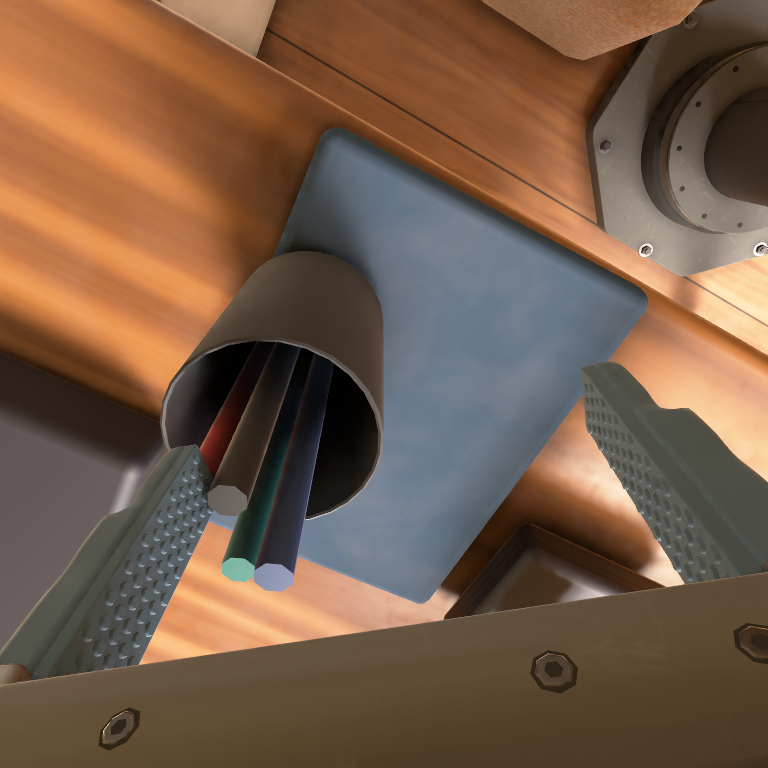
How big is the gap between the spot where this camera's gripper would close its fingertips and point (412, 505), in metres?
0.25

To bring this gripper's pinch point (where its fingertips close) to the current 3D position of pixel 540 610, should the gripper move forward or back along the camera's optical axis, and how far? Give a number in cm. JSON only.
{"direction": "back", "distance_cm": 9.1}

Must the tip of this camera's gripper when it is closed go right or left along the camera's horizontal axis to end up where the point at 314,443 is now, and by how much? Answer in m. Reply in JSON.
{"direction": "left", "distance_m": 0.029}

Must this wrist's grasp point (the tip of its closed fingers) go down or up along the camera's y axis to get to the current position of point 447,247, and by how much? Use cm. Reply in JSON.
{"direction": "up", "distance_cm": 9.5}

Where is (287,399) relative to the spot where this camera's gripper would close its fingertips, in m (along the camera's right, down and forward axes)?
(-0.051, -0.007, 0.118)

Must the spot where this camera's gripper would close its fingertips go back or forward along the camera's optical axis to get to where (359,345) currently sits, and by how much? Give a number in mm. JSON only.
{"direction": "forward", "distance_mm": 72}

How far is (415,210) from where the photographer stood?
30.0 centimetres

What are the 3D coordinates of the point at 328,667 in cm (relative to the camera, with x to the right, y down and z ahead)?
(-0.7, 3.4, 6.3)

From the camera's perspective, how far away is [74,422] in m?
0.35

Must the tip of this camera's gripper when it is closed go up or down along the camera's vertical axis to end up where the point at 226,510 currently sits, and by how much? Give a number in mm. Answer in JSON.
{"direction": "down", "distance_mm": 22}

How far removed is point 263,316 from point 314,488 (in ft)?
0.29

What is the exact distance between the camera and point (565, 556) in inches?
15.28

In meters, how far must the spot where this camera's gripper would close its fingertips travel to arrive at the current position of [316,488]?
0.11

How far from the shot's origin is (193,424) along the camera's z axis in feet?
0.79

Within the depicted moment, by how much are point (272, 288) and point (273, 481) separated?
3.50 inches

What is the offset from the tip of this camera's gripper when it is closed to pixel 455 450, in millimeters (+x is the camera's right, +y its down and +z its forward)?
(49, 31, 215)

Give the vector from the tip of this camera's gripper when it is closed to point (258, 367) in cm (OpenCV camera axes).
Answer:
(-6.0, -2.3, 9.5)

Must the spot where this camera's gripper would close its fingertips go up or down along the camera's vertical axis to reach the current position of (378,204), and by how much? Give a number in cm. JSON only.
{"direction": "up", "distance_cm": 11.7}

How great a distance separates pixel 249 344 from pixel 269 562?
20.3 centimetres

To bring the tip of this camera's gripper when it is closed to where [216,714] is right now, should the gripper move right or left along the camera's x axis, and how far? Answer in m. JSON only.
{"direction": "left", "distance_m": 0.020}
